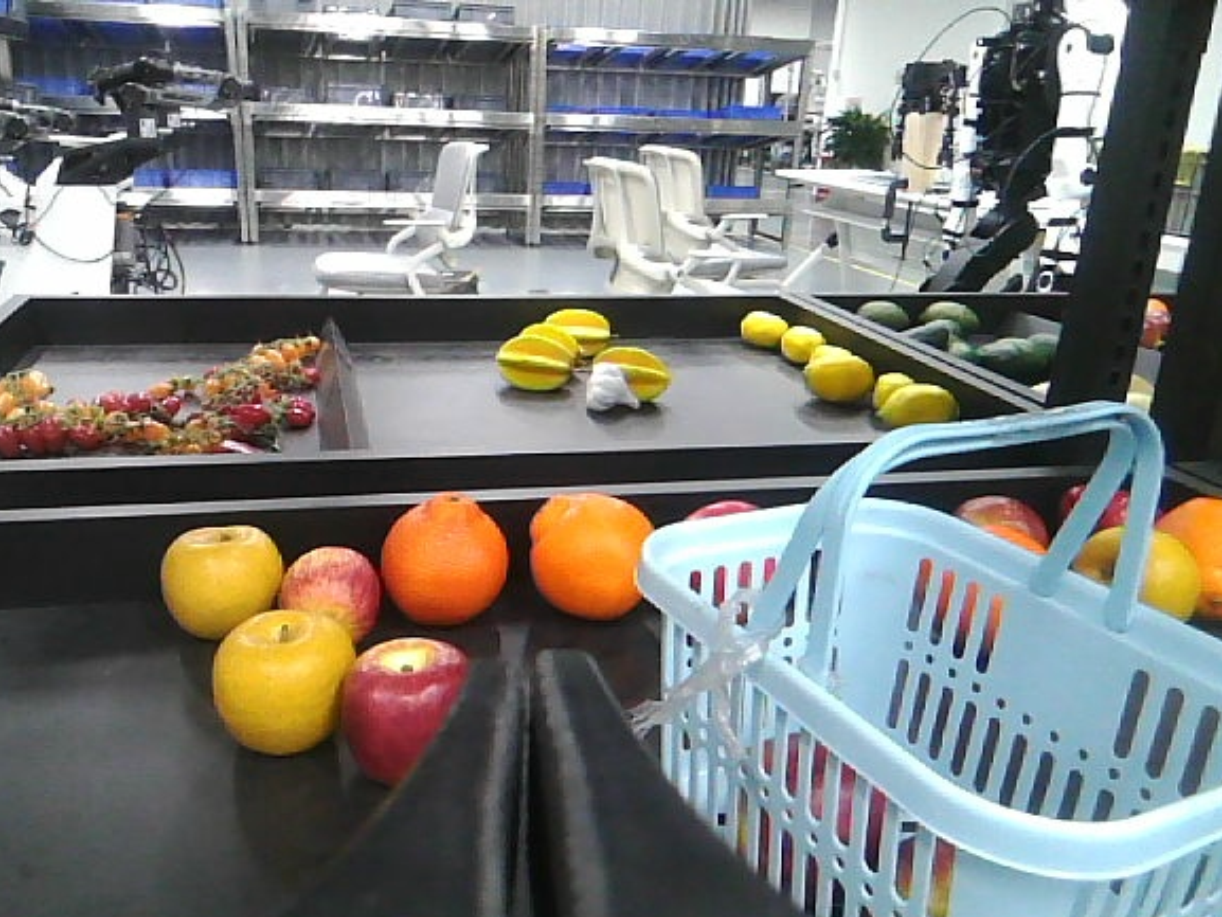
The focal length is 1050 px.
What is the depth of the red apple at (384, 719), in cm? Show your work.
True size ~ 7.9 cm
Opposite edges: (360, 765), (428, 638)
Apparent size = sqrt((428 - 360)**2 + (765 - 638)**2) = 144 px
Distance = focal length * true size / apparent size = 1050 * 7.9 / 144 = 57.6 cm
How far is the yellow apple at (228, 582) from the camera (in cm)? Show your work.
True size ~ 7.8 cm
Opposite edges: (162, 582), (280, 582)
Apparent size = 280 - 162 = 118 px
Distance = focal length * true size / apparent size = 1050 * 7.8 / 118 = 69.4 cm
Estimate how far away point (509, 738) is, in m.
0.095
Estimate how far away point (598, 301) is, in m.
1.631
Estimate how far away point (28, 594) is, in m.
0.766
